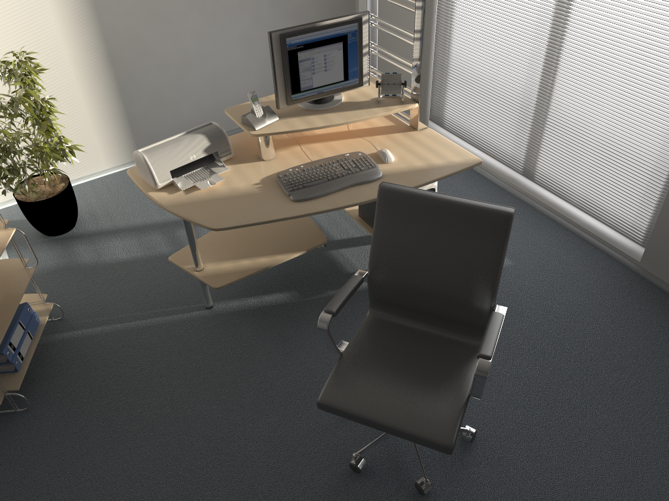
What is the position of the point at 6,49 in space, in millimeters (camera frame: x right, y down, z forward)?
(-1970, -1210, 3477)

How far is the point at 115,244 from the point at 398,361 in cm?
220

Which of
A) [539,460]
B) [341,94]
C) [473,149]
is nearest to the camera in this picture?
[539,460]

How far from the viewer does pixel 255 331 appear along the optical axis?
9.81 feet

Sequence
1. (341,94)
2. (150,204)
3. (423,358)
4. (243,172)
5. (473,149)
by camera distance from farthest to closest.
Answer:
(473,149)
(150,204)
(341,94)
(243,172)
(423,358)

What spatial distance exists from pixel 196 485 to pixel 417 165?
1.72m

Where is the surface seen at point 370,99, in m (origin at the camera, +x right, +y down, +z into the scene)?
(0.18, -0.78, 2.99)

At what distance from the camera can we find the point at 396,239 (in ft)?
7.00

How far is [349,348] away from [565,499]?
1.03 meters

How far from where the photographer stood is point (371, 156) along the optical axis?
2861 millimetres

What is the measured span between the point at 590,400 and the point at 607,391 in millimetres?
106

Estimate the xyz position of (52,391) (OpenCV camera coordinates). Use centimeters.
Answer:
(-134, 67, 275)

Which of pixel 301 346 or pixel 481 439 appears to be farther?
pixel 301 346

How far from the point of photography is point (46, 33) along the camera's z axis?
354 centimetres

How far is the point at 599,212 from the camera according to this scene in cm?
339

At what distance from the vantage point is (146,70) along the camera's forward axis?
3.99m

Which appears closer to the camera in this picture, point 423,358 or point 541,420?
point 423,358

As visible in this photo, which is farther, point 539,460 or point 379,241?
point 539,460

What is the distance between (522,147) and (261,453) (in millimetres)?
2490

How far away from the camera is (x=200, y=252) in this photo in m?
3.06

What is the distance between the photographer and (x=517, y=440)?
2.45 m

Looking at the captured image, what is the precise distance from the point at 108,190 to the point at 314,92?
6.33ft

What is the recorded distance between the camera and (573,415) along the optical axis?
253 cm
